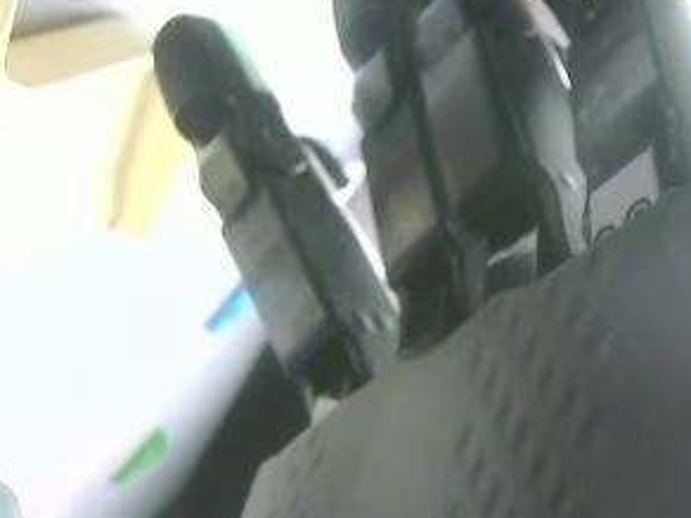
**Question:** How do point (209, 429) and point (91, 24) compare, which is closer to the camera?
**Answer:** point (91, 24)

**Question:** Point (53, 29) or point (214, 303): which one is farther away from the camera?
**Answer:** point (214, 303)

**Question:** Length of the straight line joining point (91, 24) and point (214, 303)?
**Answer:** around 286 millimeters

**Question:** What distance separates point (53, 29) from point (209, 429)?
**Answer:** around 595 millimeters

